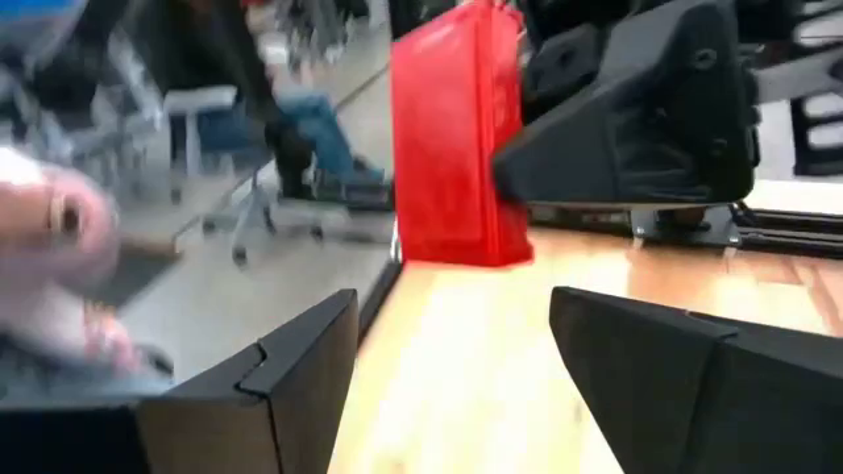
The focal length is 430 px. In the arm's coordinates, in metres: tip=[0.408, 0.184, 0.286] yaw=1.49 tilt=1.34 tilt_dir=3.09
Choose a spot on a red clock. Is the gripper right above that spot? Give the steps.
Red clock: at (459, 138)
Where the gripper would land: (461, 308)
Gap right in the picture ≈ 0.003 m
Gap up in the picture ≈ 0.016 m
Picture right, in the arm's axes = (cos(yaw), sin(yaw)) = (cos(1.49), sin(1.49)) = (0.081, 0.997)
Picture up, in the arm's axes = (-sin(yaw), cos(yaw)) = (-0.997, 0.081)
Move = gap right · picture right + gap up · picture up = 0.003 · (0.081, 0.997) + 0.016 · (-0.997, 0.081) = (-0.016, 0.004) m
Target = tip + move = (0.408, 0.184) + (-0.016, 0.004) = (0.392, 0.188) m
Length of the move = √((-0.016)² + 0.004²) = 0.016 m
Lined up (within 0.02 m)? 0.016 < 0.02, so yes
